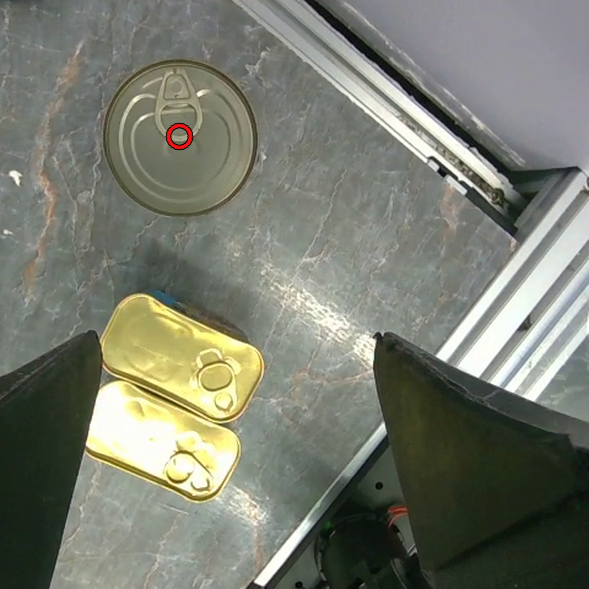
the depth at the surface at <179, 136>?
22.9 centimeters
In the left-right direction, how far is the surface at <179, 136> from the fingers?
Left 2.7 centimeters
